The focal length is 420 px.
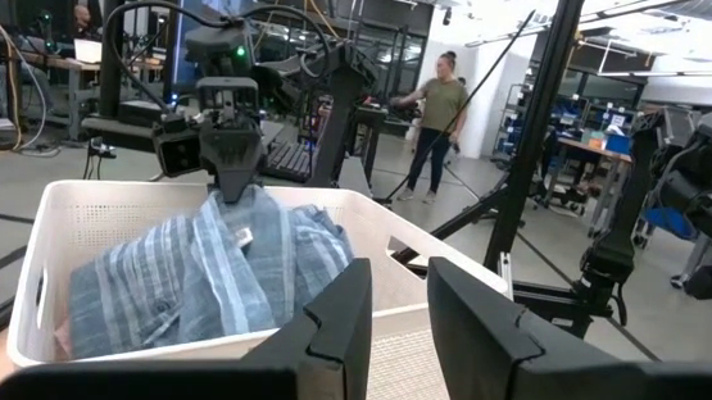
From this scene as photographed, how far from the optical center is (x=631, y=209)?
801 millimetres

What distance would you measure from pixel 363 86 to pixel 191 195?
39.2 centimetres

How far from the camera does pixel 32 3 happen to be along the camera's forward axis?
4212mm

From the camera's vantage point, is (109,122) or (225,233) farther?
(109,122)

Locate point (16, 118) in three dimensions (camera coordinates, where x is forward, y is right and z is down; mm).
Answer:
(4148, -3422, -821)

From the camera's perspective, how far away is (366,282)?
9.0 cm

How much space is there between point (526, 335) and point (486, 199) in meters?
0.781

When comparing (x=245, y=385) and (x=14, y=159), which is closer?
(x=245, y=385)

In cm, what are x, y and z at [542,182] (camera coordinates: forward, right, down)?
(580.8, 261.4, -24.4)

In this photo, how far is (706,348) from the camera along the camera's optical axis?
2.780 m

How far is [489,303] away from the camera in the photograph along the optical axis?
78mm

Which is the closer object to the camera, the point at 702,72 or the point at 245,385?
the point at 245,385

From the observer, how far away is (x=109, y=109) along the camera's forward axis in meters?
1.118

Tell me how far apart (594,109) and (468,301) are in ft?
22.288

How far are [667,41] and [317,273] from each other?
6.873 metres

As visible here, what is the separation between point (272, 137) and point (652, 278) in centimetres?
411.0

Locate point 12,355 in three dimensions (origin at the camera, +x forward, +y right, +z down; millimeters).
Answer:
(187, -156, 71)

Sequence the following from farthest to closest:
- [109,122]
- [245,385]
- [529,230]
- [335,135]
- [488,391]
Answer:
[529,230], [109,122], [335,135], [488,391], [245,385]

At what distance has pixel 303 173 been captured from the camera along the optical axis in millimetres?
1185

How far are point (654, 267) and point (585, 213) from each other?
5.299ft

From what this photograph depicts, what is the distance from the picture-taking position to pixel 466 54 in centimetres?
599.8

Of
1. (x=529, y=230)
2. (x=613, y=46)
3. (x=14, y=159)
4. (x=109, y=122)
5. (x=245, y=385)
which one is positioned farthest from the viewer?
(x=613, y=46)

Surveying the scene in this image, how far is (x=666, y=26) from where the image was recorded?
532.5cm
